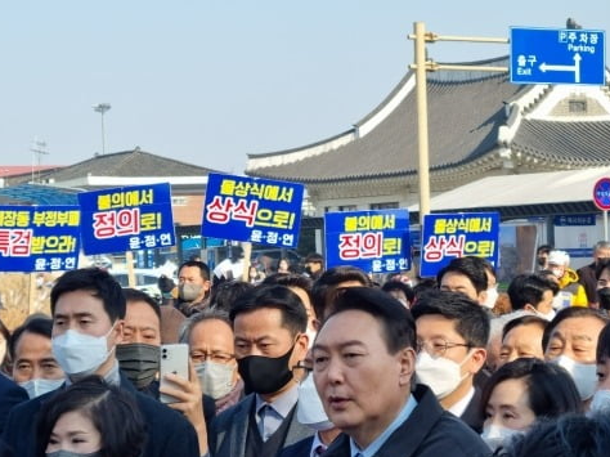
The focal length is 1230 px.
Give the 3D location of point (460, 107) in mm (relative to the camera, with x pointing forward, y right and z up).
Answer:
(40702, 5129, 4001)

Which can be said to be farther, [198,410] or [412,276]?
[412,276]

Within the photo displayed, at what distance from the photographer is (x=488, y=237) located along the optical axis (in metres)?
13.0

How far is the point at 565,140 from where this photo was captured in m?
34.5

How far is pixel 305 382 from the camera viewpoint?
4533mm

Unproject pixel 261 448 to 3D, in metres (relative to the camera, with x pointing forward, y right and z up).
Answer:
(4.76, -0.17, -0.86)

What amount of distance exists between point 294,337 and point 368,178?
31223mm

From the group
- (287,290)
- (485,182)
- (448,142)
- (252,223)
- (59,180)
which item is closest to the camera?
(287,290)

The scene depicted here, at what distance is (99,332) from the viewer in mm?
4998

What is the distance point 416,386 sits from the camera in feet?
11.8

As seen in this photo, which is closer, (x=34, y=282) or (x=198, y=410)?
(x=198, y=410)

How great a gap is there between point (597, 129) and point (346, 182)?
24.6 ft

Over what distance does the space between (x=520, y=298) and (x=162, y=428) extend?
4461 mm

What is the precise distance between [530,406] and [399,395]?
1034 mm

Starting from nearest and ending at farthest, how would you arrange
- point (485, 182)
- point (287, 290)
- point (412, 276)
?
point (287, 290)
point (412, 276)
point (485, 182)

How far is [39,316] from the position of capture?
638cm

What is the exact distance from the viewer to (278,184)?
1271 centimetres

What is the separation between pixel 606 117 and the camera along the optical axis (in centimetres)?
3605

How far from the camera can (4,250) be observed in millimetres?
13757

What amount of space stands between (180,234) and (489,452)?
20.2 metres

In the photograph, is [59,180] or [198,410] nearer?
[198,410]

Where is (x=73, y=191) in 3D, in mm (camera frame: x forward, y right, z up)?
(38247, -7212, 1165)

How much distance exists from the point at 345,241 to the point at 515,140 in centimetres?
2107
